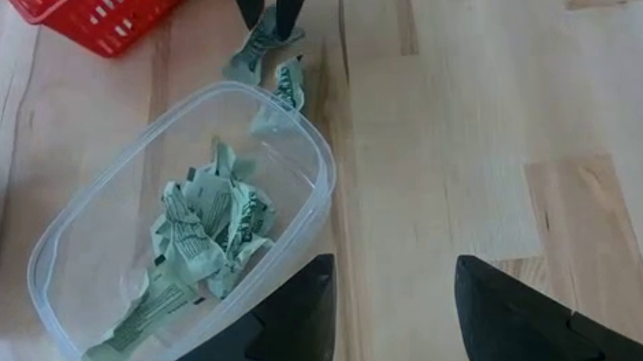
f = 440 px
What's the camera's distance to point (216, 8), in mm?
Around 316 mm.

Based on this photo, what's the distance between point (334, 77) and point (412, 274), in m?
0.128 m or so.

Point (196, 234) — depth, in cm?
About 22.9 cm from the camera.

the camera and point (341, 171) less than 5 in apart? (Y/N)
N

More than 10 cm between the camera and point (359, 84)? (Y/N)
Y

